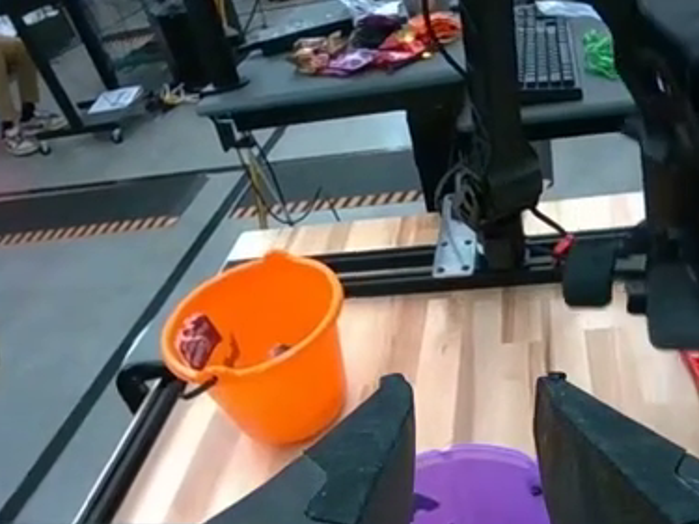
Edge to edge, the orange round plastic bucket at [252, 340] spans 178 mm.
